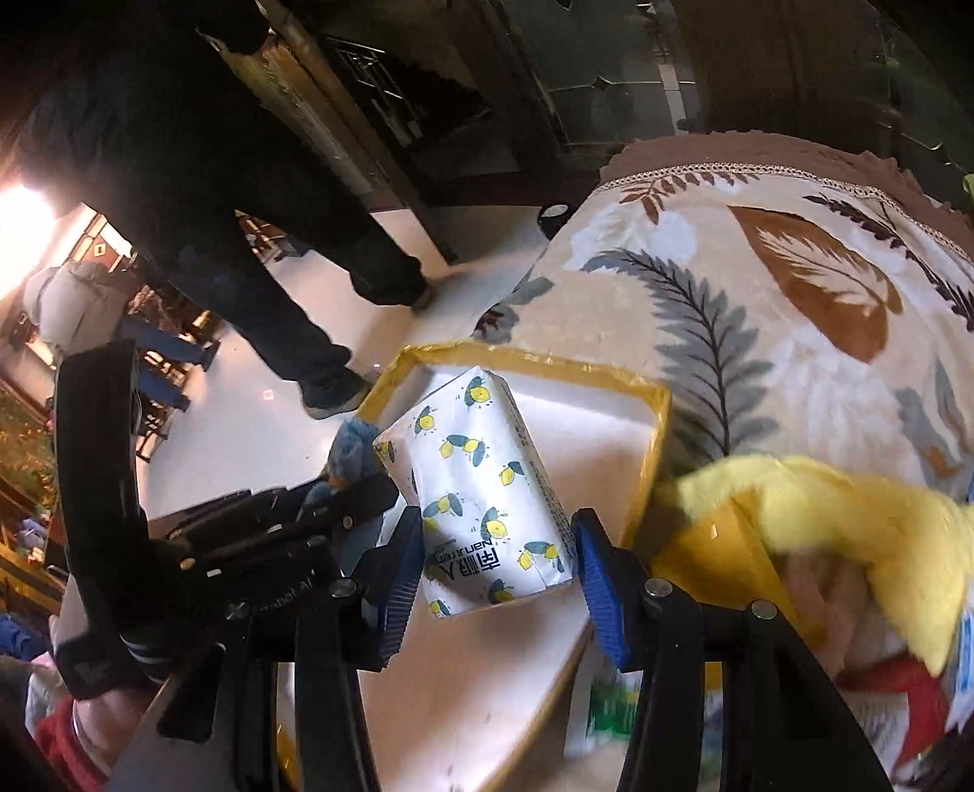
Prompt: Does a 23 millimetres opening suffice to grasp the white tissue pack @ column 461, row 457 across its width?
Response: No

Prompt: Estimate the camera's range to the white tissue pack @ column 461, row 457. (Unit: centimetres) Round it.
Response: 11 centimetres

